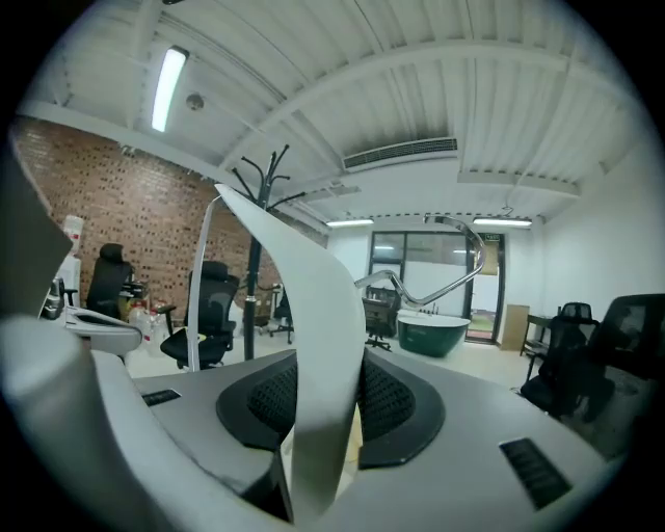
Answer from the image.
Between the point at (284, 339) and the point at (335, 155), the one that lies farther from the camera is the point at (284, 339).
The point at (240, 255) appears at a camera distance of 3.98 m.
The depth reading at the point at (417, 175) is 2.46 m.
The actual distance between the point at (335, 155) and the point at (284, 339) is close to 4.36 m.
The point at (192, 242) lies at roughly 2.91 m from the camera.
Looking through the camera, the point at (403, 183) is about 2.81 m away.
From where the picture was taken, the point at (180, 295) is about 2.73 m away.
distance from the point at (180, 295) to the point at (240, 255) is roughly 1.81 m
